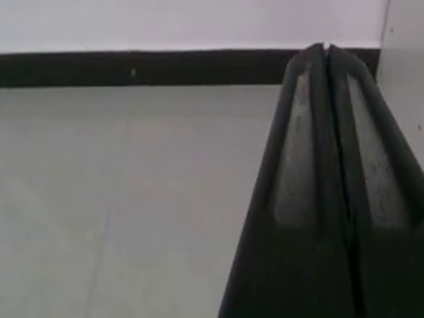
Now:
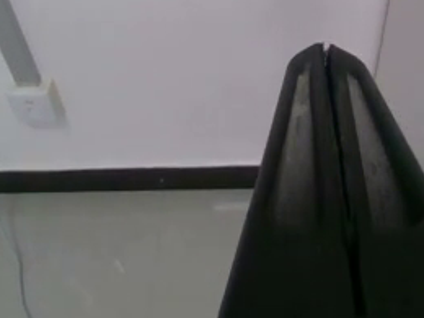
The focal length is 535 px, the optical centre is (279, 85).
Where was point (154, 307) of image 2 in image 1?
[120, 216]
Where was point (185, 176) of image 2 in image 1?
[162, 63]
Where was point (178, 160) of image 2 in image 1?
[153, 40]
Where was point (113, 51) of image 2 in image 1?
out of view
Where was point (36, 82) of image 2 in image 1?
out of view
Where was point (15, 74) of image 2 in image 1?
out of view
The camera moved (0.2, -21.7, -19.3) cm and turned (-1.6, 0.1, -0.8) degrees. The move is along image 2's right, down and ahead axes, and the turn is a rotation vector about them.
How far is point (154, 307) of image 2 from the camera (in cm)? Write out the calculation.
Same point in image 1: (120, 216)
Lens distortion: small
Corrected for the turn = (120, 216) rotated by (1.6, -0.1, 0.8) degrees = (118, 198)
Parallax in y = 198 - 307 = -109 px
Pixels from centre = 198 - 85 = 113 px
Depth = (focal length · move down - pixels from centre · move ahead) / parallax = (535 · (-21.7) - 113 · (-19.3)) / (-109) = (-11609.5 - (-2180.9)) / (-109) = -9428.6 / (-109) = 86.5 cm
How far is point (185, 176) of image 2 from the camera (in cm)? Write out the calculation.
Same point in image 1: (162, 63)
Lens distortion: small
Corrected for the turn = (162, 63) rotated by (1.6, -0.1, 0.8) degrees = (161, 46)
Parallax in y = 46 - 176 = -130 px
Pixels from centre = 46 - 85 = -39 px
Depth = (focal length · move down - pixels from centre · move ahead) / parallax = (535 · (-21.7) - (-39) · (-19.3)) / (-130) = (-11609.5 - 752.7) / (-130) = -12362.2 / (-130) = 95.1 cm
